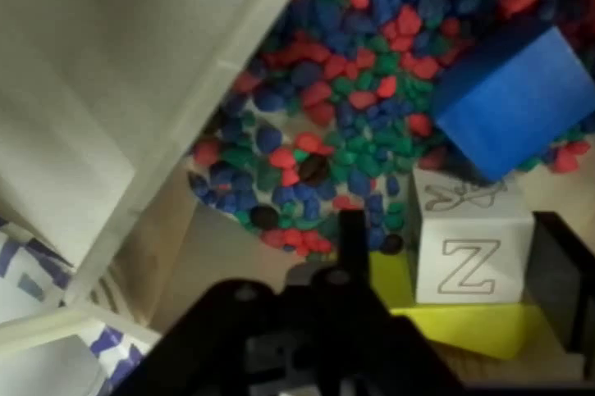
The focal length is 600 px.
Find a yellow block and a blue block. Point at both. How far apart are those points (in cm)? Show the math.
Yellow block: pixel (474, 327), depth ~ 17.1 cm
Blue block: pixel (519, 102), depth ~ 15.2 cm
Difference across the image ~ 6.2 cm
Depth difference = 17.1 - 15.2 = 1.9 cm
Distance = sqrt(difference across the image**2 + depth difference**2) = sqrt(6.2**2 + 1.9**2) = 6.5 cm
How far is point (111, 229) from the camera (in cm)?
13.4
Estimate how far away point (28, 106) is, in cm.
17.7
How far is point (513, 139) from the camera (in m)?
0.157
